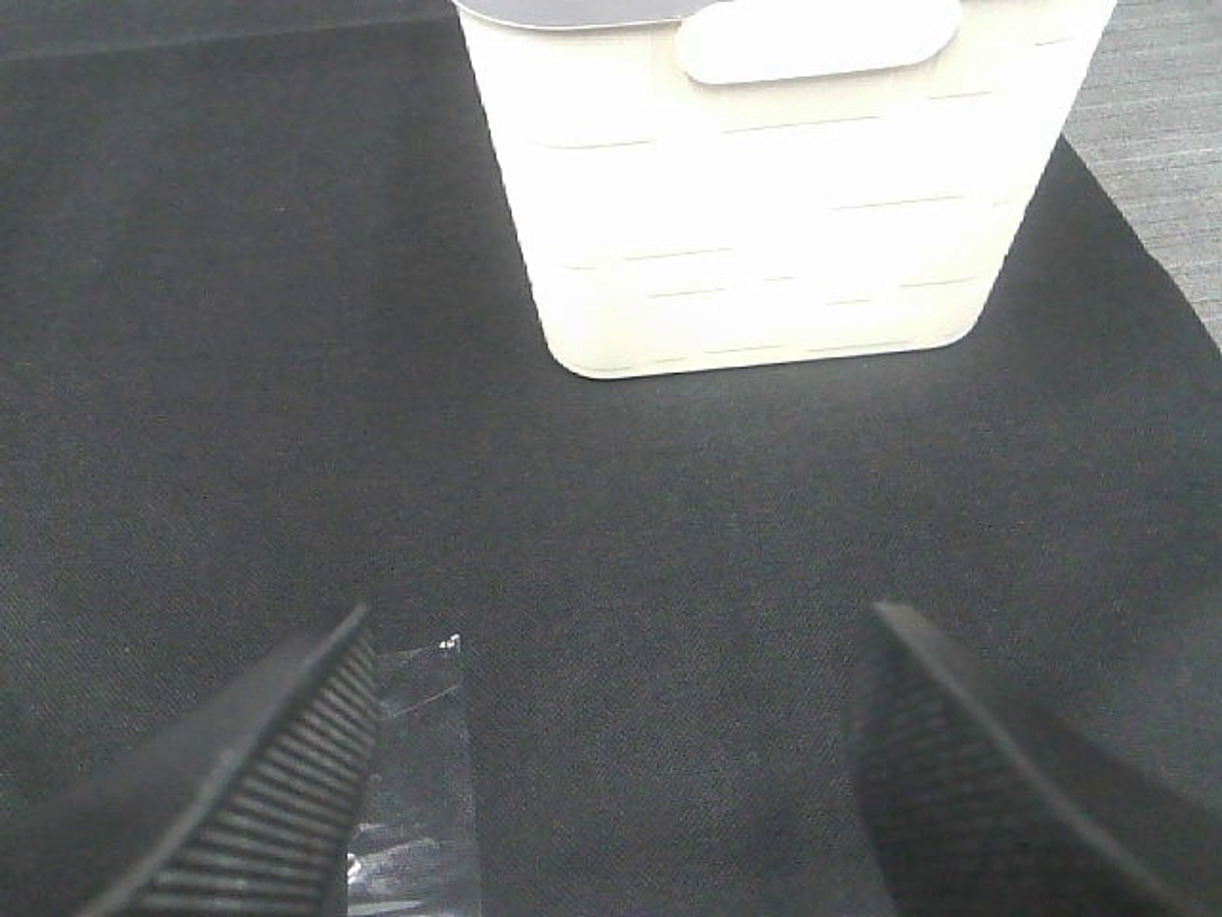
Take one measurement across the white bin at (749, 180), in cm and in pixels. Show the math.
True size ≈ 20.9 cm
Opposite edges: (506, 189), (1033, 189)
Size in the image = 1033 − 506 = 527 px
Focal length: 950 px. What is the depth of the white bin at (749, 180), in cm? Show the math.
Depth = focal length × true size / size in the image = 950 × 20.9 / 527 = 37.7 cm
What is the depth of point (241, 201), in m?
0.560
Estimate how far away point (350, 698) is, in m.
0.110
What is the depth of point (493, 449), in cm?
44.1
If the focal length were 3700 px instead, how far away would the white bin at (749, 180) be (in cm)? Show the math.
Depth = focal length × true size / size in the image = 3700 × 20.9 / 527 = 146.7 cm
